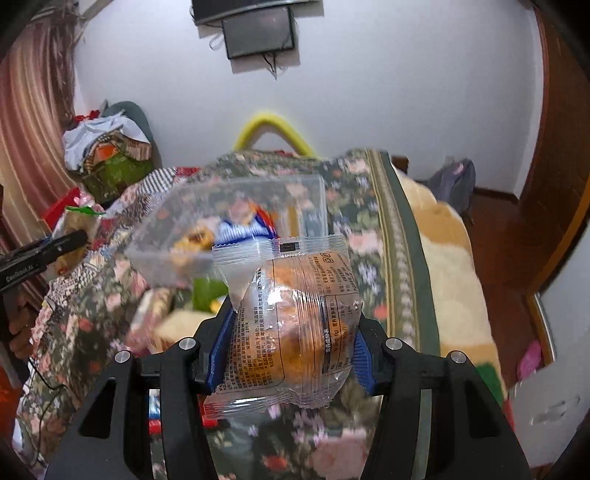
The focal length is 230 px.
Which of the green cup at <205, 295> or the point at <391, 203> is the shorter distance from the camera?
the green cup at <205, 295>
I need the actual distance from the green cup at <205, 295> to the point at <189, 375>, not the on-screen one. A rough figure will do. Write numbers in words.
eighteen centimetres
Is it the point at <182, 336> or the point at <257, 126> that's farther from the camera?
the point at <257, 126>
In three-dimensional space, how far apart are the point at <205, 169> and the point at <391, 203>? A rough figure will do. Write numbers in words.
fifty-one centimetres
How far does the camera sit from the point at <195, 315>? A rough figure will do. Write numbers in words.
twenty-one centimetres
Which is nearer to us in this shot, the point at <189, 375> or the point at <403, 134>?
the point at <189, 375>
Is the point at <205, 169> in excess of 40 centimetres from the lens? True or false?
true
